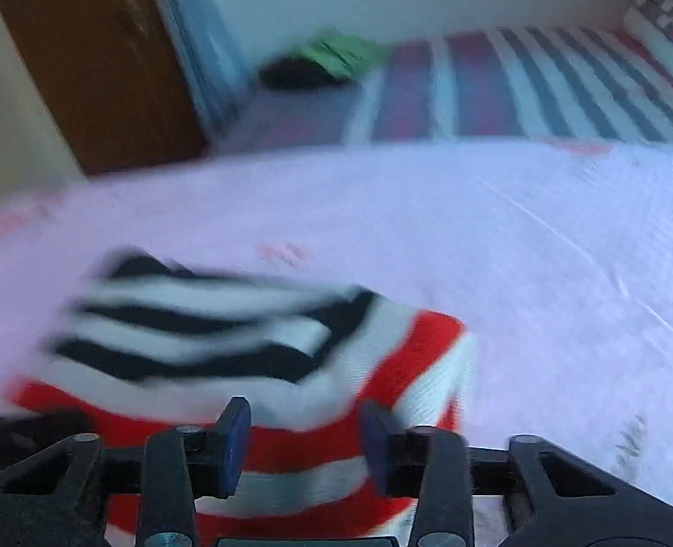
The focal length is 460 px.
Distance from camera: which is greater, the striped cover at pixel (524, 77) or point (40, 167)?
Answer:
Point (40, 167).
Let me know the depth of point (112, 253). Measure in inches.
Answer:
About 13.0 inches.
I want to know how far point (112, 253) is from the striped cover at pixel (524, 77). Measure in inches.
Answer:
About 44.0 inches.
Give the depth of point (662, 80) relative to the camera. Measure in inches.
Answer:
About 37.6 inches.
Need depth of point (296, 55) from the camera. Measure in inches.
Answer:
About 50.0 inches.
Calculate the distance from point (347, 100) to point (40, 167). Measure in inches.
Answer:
About 71.7 inches.
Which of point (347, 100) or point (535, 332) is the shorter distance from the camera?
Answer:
Point (535, 332).
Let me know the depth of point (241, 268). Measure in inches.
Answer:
About 11.2 inches.
